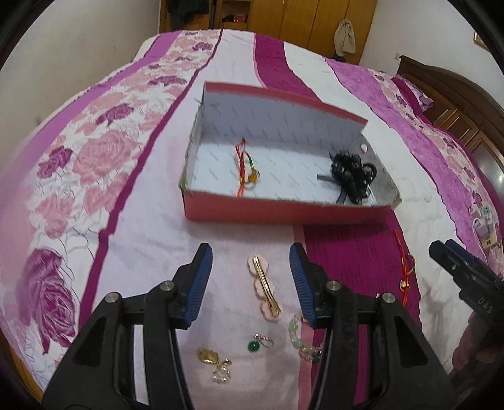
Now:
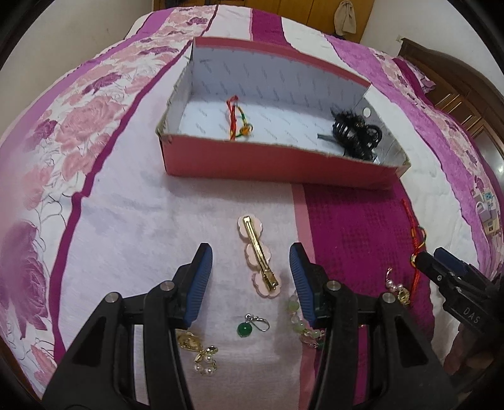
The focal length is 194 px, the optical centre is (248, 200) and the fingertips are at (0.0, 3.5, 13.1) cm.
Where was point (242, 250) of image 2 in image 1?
[251, 284]
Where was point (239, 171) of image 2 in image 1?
[249, 218]
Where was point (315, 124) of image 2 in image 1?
[316, 164]
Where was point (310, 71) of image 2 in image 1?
[311, 113]
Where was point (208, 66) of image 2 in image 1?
[218, 110]
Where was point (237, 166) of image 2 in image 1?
[247, 215]
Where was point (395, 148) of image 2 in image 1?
[389, 183]
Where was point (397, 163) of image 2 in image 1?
[388, 199]
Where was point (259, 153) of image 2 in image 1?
[266, 206]
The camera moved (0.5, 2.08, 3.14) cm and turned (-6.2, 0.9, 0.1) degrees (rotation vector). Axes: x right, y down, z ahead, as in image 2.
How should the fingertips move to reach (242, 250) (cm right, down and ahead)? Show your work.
Match in image 1: (251, 284)
Lens distortion: too large to triangulate
Depth: about 13.8 cm
Right of the camera: about -0.5 cm
Down from the camera: about 3.7 cm
From the fingertips = (right, down, depth) - fingertips = (-0.5, 3.7, 13.8) - (0.0, 3.5, 13.1) = (-0.5, 0.2, 0.7) cm
Between the fingers? maybe
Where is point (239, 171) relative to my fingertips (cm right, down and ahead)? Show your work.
Match in image 1: (249, 218)
Lens distortion: small
With the camera's turn undone = (249, 218) rotated by (6.2, -0.9, -0.1) degrees = (246, 197)
Disparity in y = 197 - 171 = 26 px
Pixels from centre = 197 - 200 = -3 px
Depth = (focal length * move down - pixels from centre * move ahead) / disparity = (194 * 2.08 - (-3) * 3.14) / 26 = (403.52 - (-9.42)) / 26 = 412.94 / 26 = 15.9 cm
Right of the camera = (x - centre x) * depth / focal length = (239 - 248) * 15.9 / 194 = -0.7 cm
Down from the camera = (y - centre y) * depth / focal length = (171 - 200) * 15.9 / 194 = -2.4 cm
From the fingertips = (right, down, depth) - fingertips = (-0.7, -2.4, 15.9) - (0.0, 3.5, 13.1) = (-0.7, -5.9, 2.8) cm
Between the fingers? no
